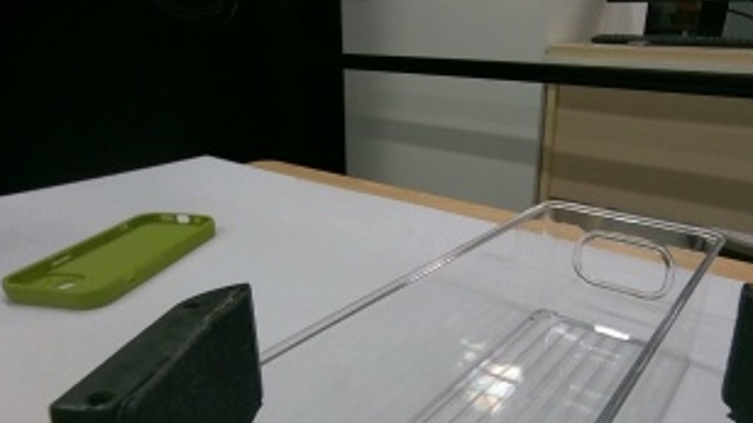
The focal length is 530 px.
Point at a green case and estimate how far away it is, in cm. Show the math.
Location: (111, 262)
Edges: (25, 304), (212, 218)
Size in pixels = sqrt((212 - 25)^2 + (304 - 218)^2) = 206 px
True size ≈ 15.2 cm
Depth = focal length * true size / size in pixels = 530 * 15.2 / 206 = 39.1 cm
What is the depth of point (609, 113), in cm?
141.5
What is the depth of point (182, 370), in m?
0.069
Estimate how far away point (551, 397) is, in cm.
26.3
